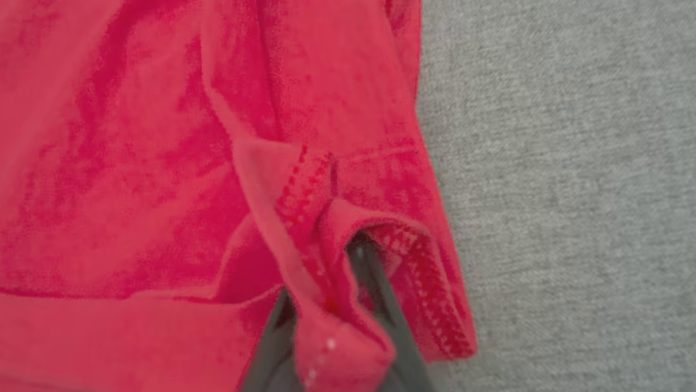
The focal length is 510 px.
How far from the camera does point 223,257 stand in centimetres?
13.5

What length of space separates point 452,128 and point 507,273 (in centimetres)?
4.1

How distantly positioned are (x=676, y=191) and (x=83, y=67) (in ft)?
0.570

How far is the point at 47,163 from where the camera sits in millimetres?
157

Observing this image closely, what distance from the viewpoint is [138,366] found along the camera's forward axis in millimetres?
130

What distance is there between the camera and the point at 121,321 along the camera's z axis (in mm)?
136

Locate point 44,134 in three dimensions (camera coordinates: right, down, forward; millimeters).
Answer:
(-99, -20, 159)

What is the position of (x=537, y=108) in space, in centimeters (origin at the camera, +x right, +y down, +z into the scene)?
(4.9, -2.3, 13.6)

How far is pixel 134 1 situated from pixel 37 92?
1.93 inches

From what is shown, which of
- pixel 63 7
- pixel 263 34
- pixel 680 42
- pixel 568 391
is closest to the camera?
pixel 568 391

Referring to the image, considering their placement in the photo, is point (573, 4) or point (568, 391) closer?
point (568, 391)

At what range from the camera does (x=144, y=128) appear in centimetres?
15.7

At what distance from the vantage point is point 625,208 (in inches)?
4.84

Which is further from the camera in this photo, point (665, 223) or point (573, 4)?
point (573, 4)

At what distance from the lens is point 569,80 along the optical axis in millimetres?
137

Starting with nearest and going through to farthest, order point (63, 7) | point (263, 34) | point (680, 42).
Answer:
point (680, 42)
point (263, 34)
point (63, 7)

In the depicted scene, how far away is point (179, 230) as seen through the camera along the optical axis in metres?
0.141

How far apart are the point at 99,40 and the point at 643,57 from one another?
0.531ft

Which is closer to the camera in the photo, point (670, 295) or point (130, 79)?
point (670, 295)

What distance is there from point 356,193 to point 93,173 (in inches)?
3.42

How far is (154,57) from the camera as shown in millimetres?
164

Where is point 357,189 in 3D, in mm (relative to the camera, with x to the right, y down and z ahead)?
(2, -2, 131)

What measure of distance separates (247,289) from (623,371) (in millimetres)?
89
